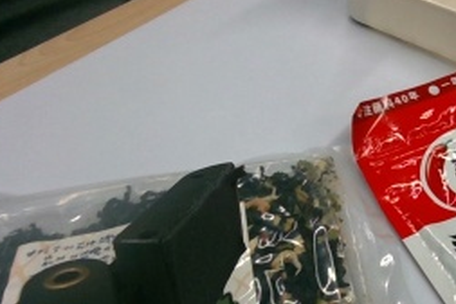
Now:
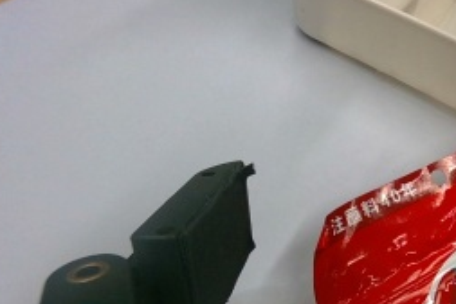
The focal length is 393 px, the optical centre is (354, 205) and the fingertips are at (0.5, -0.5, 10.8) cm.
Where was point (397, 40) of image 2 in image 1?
[414, 15]
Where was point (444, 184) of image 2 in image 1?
[437, 94]
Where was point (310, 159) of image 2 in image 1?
[355, 91]
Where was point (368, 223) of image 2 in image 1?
[387, 113]
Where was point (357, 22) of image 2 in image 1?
[388, 6]
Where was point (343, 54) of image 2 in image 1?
[380, 31]
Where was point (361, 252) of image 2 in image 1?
[381, 129]
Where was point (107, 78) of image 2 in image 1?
[230, 47]
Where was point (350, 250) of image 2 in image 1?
[375, 127]
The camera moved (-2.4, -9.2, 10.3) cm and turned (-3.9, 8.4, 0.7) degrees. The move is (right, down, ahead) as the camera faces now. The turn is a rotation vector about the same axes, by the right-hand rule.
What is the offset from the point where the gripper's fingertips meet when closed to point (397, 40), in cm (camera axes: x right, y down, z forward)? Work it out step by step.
Same point in image 1: (414, 15)
Lens distortion: small
Without the rotation = (414, 15) rotated by (3.9, -8.4, -0.7) degrees = (354, -17)
Disparity in y = -17 - 40 = -57 px
Pixels from centre = -17 - 205 = -222 px
Depth = (focal length * move down - pixels from centre * move ahead) / disparity = (393 * (-9.2) - (-222) * 10.3) / (-57) = (-3615.6 - (-2286.6)) / (-57) = -1329 / (-57) = 23.3 cm
Right of the camera = (x - centre x) * depth / focal length = (397 - 354) * 23.3 / 393 = 2.5 cm
Down from the camera = (y - centre y) * depth / focal length = (40 - 205) * 23.3 / 393 = -9.8 cm
From the fingertips = (right, down, depth) - fingertips = (2.5, -9.8, 23.3) - (0.5, -0.5, 10.8) = (2.0, -9.3, 12.5) cm
Would the fingertips close on that exact spot? no
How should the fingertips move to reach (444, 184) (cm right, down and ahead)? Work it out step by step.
Same point in image 1: (437, 94)
Lens distortion: small
Without the rotation = (437, 94) rotated by (3.9, -8.4, -0.7) degrees = (378, 66)
Disparity in y = 66 - 184 = -118 px
Pixels from centre = 66 - 205 = -139 px
Depth = (focal length * move down - pixels from centre * move ahead) / disparity = (393 * (-9.2) - (-139) * 10.3) / (-118) = (-3615.6 - (-1431.7)) / (-118) = -2183.9 / (-118) = 18.5 cm
Right of the camera = (x - centre x) * depth / focal length = (444 - 354) * 18.5 / 393 = 4.2 cm
Down from the camera = (y - centre y) * depth / focal length = (184 - 205) * 18.5 / 393 = -1.0 cm
From the fingertips = (right, down, depth) - fingertips = (4.2, -1.0, 18.5) - (0.5, -0.5, 10.8) = (3.7, -0.5, 7.7) cm
Would the fingertips close on that exact spot? no
